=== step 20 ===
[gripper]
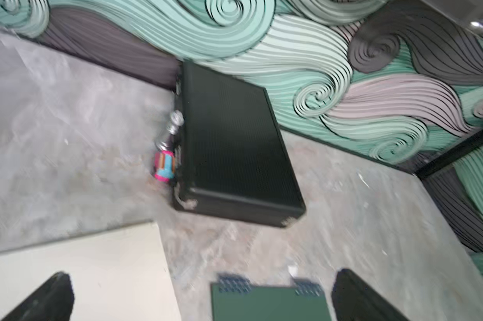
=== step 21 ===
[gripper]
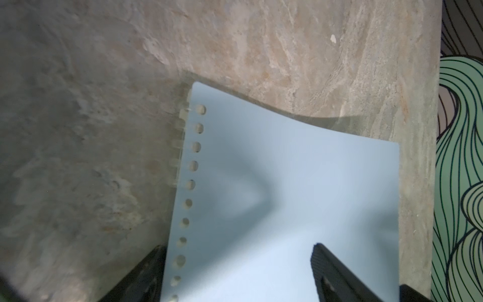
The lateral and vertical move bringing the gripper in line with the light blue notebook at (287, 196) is 3.8 centimeters right and 0.0 centimeters up.
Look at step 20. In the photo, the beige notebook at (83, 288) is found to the left of the gripper.
